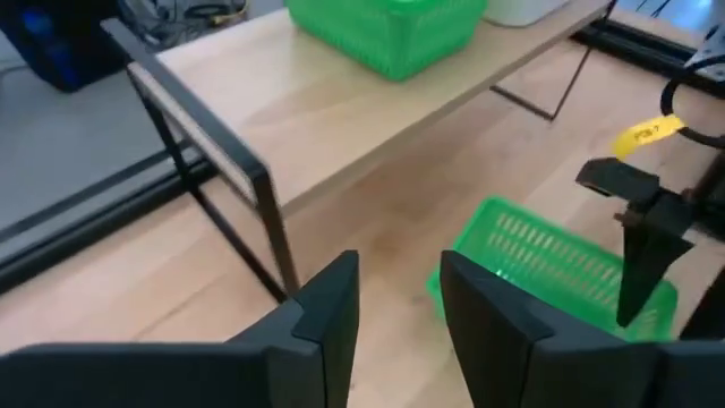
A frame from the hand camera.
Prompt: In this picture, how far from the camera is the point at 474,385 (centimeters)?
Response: 8 centimeters

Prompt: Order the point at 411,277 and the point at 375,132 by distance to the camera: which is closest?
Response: the point at 375,132

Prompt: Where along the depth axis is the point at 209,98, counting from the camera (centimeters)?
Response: 25 centimeters

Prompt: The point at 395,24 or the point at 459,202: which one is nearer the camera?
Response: the point at 395,24

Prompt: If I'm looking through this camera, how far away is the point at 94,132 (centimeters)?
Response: 175 centimeters

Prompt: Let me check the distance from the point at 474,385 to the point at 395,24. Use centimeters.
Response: 22 centimeters

